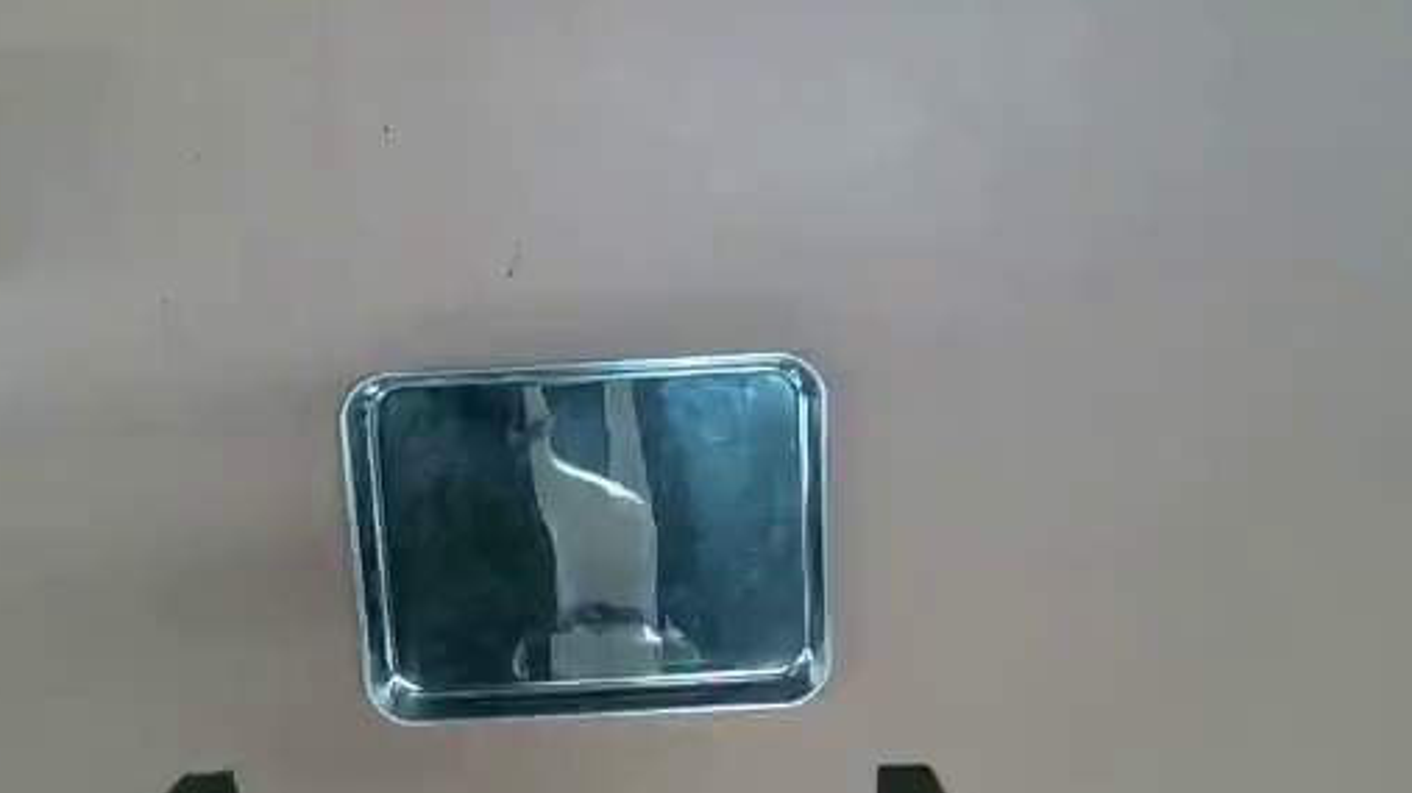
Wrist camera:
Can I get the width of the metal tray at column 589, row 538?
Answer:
Around 26.7 cm, I'd say.
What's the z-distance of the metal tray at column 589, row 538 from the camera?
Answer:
61.3 cm.
